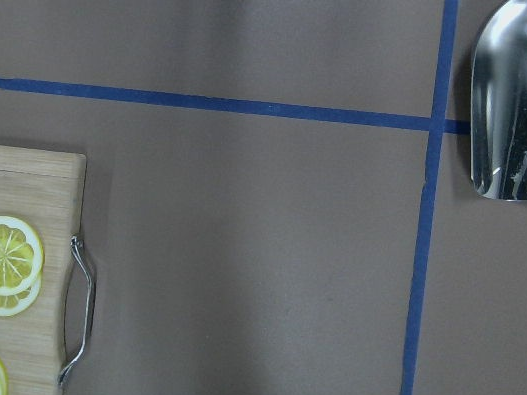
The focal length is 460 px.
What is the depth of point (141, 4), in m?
0.360
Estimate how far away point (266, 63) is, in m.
0.353
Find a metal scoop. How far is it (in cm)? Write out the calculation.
Location: (506, 64)
Opposite edges: (505, 3), (505, 199)
Apparent span = 199 - 3 = 196 px
Real span ≈ 13.5 cm
Distance from the camera = focal length * real span / apparent span = 460 * 13.5 / 196 = 31.7 cm
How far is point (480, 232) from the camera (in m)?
0.342
